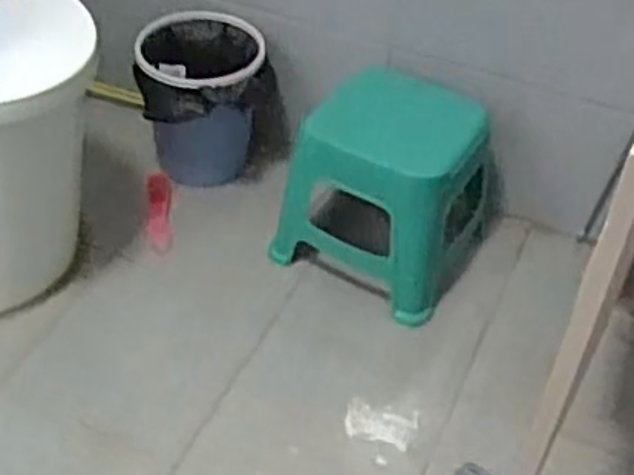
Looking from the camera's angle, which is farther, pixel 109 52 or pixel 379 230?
pixel 109 52

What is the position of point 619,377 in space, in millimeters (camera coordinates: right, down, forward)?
(385, 178, 1209)

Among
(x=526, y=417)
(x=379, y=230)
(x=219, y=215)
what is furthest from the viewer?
(x=219, y=215)

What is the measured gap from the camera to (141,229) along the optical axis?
140.4cm

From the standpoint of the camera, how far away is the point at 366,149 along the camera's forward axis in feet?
4.04

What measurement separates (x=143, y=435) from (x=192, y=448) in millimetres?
73

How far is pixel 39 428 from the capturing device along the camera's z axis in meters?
1.16

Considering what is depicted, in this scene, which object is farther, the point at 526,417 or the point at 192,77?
the point at 192,77

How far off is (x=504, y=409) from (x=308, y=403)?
0.26m

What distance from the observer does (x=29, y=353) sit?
123.1cm

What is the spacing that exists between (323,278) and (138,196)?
0.32m

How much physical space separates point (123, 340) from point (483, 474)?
0.51 meters

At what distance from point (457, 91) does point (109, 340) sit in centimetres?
61.6

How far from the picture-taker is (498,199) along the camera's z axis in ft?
4.70

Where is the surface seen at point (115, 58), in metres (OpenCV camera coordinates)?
(-0.364, -0.323, 1.638)

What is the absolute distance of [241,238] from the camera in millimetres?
1453

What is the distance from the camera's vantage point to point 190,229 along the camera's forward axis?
4.723 feet

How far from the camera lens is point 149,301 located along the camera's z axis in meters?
1.34

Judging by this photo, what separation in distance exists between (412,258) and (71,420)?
0.53 meters

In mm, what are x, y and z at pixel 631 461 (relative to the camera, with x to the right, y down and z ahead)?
(393, 281, 1191)

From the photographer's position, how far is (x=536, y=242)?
1.49 metres

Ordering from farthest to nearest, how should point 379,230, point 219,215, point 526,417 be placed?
point 219,215 → point 379,230 → point 526,417

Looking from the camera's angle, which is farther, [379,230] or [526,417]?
[379,230]
